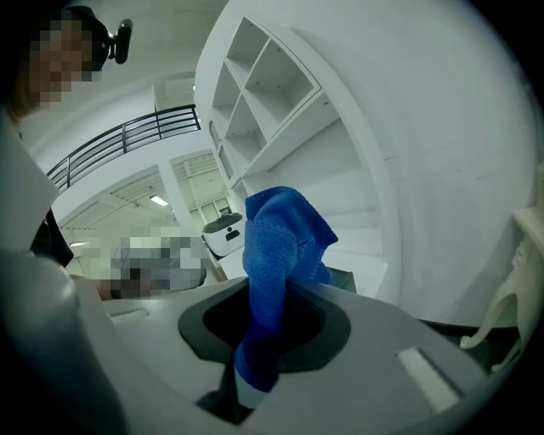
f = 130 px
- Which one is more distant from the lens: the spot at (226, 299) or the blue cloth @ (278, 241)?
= blue cloth @ (278, 241)
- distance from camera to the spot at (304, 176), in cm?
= 73.3
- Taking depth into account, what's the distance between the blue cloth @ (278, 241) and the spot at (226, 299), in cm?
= 5.3
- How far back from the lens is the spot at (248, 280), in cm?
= 8.9
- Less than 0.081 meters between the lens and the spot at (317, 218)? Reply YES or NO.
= NO
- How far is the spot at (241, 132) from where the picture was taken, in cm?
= 82.3
